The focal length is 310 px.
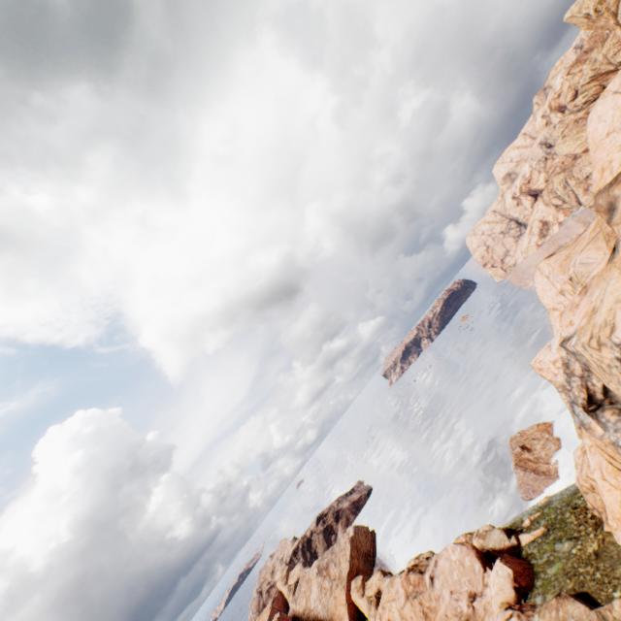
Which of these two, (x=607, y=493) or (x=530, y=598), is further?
(x=530, y=598)

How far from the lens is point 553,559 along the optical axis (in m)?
31.2

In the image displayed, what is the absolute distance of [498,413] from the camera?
69375 millimetres

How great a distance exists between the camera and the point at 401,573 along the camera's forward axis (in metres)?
41.3

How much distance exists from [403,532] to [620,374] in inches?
2910

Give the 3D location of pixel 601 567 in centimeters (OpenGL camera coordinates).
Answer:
(2441, -2156, -2608)

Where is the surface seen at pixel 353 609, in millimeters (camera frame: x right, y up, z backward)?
(8248, -57181, -59312)

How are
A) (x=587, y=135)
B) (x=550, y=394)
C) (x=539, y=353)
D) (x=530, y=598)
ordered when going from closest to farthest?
(x=539, y=353), (x=530, y=598), (x=587, y=135), (x=550, y=394)

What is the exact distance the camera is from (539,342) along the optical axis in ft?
249

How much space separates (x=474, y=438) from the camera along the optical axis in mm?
71000

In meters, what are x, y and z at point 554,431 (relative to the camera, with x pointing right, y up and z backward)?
(39.20, -19.40, -49.88)

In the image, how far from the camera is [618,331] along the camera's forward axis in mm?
13023

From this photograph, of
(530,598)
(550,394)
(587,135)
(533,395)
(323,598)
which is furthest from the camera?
(323,598)

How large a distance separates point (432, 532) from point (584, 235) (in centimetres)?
5756

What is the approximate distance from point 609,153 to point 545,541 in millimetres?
40952

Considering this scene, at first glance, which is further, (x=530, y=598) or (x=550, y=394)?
(x=550, y=394)

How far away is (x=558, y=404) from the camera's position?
53781mm

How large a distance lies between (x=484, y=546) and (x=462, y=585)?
7932 millimetres

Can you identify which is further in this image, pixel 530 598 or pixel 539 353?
pixel 530 598

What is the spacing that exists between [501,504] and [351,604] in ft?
118

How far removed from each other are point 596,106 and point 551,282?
20.7m

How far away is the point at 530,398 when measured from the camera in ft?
205

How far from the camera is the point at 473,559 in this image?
3631cm
